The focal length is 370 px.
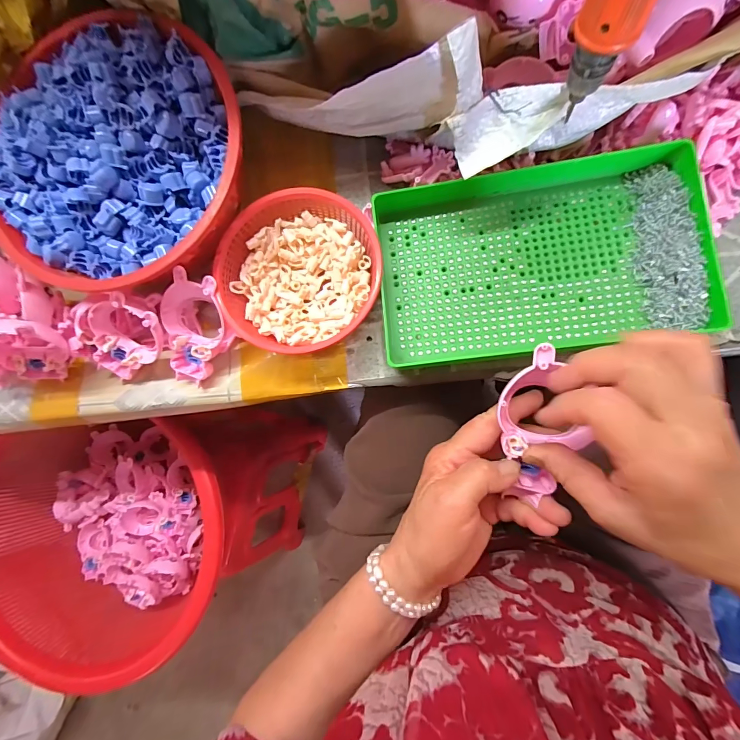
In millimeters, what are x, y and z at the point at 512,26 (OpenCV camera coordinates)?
(110, -267, 295)

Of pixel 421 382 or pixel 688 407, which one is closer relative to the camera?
pixel 688 407

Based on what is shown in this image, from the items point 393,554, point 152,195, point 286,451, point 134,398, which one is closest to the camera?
point 393,554

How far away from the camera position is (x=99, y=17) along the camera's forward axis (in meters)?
0.301

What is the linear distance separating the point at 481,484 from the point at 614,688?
150 millimetres

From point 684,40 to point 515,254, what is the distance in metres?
0.176

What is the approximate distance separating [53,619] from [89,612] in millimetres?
72

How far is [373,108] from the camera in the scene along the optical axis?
286 mm

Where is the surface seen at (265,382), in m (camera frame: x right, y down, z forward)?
(-0.097, 0.012, 0.339)

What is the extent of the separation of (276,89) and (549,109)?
0.222 meters

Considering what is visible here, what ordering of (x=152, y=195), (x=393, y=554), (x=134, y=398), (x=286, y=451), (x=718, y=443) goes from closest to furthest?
(x=718, y=443) < (x=393, y=554) < (x=152, y=195) < (x=134, y=398) < (x=286, y=451)

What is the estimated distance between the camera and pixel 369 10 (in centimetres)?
28.3

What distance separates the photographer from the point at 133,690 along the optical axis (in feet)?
3.200

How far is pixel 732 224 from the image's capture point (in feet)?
1.001

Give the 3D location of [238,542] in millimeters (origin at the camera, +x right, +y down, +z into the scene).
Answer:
(-249, 325, 679)

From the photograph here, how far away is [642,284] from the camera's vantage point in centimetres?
29.6

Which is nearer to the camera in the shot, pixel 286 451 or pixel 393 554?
pixel 393 554

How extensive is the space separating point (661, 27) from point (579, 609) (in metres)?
0.418

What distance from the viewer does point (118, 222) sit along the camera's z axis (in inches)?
11.92

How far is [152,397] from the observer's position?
35.7cm

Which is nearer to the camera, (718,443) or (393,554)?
(718,443)

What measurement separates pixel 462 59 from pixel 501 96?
43 millimetres

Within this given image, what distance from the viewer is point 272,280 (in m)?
0.335
